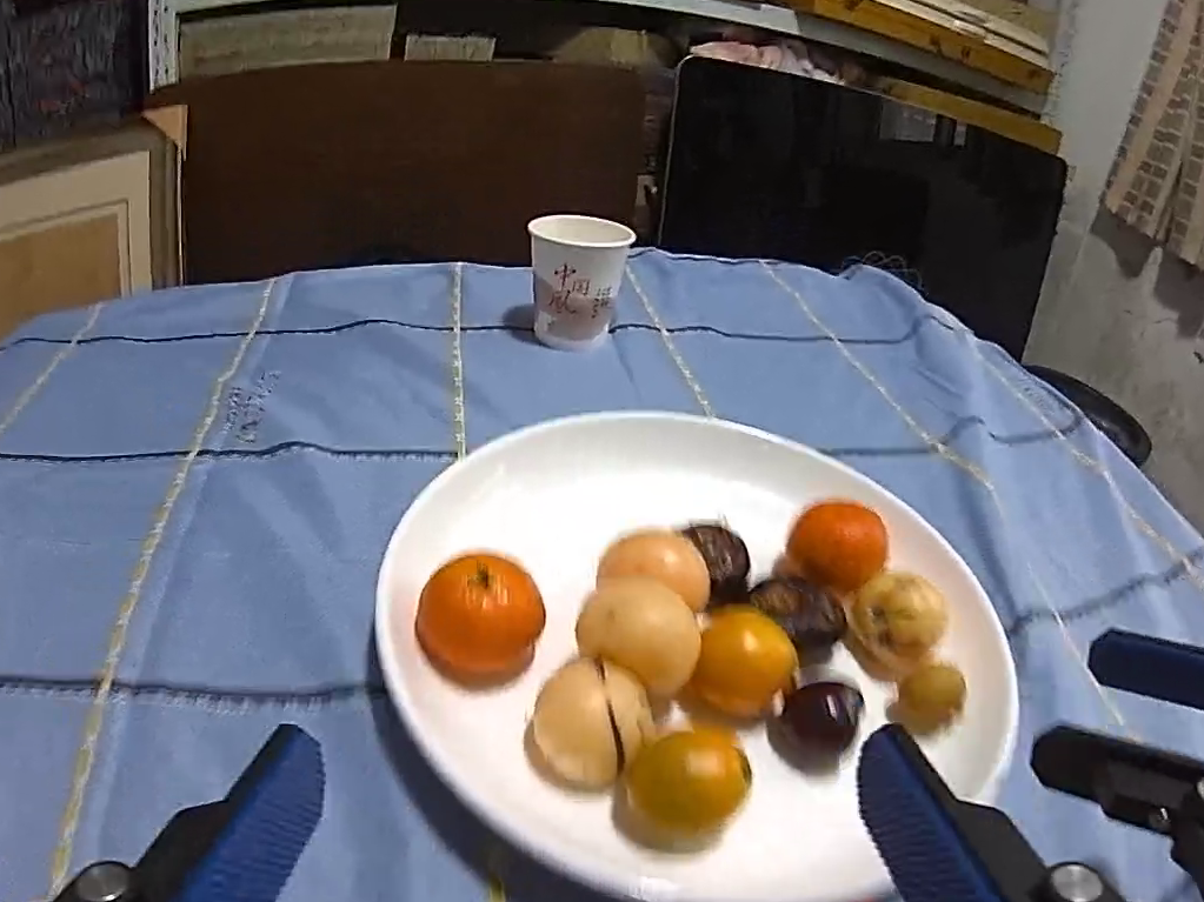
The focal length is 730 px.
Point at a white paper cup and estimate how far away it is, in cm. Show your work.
Location: (579, 281)
Opposite edges: (532, 283), (623, 276)
Size in pixels = √((623 − 532)² + (283 − 276)²) = 91 px
Physical size ≈ 6.2 cm
Distance = focal length × physical size ÷ size in pixels = 730 × 6.2 ÷ 91 = 49.7 cm
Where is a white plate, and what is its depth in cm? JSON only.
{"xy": [483, 496], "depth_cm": 31.7}
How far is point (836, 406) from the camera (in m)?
0.49
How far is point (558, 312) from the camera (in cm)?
48.3
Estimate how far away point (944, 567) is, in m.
0.31
